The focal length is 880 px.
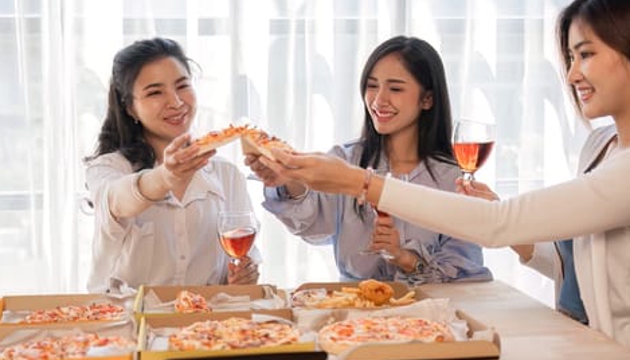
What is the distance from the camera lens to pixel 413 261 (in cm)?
260

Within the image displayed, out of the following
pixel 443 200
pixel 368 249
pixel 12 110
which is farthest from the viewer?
pixel 12 110

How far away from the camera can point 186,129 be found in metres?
2.87

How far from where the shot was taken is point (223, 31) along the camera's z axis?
3824 millimetres

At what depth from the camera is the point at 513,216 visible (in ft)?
6.56

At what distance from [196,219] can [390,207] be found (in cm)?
95

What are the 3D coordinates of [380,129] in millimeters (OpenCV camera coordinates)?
(217, -166, 2909)

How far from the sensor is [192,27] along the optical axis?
378 centimetres

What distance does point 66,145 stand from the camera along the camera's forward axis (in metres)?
3.74

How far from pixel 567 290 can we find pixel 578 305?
0.07 metres

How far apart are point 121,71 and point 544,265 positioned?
147 cm

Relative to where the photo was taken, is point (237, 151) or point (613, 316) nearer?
point (613, 316)

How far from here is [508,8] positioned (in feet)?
13.2

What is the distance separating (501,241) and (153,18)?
88.2 inches

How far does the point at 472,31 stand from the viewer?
13.1ft

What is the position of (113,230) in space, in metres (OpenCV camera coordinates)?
(-0.59, 0.15, 2.61)

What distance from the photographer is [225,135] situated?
2.27 meters

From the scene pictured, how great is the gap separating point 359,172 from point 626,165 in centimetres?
61

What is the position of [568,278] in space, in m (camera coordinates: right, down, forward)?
(0.67, 0.26, 2.32)

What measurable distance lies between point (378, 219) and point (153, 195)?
2.07 feet

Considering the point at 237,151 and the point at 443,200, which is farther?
the point at 237,151

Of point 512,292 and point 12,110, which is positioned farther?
point 12,110

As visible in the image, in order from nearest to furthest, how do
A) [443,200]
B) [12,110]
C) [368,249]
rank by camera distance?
[443,200]
[368,249]
[12,110]
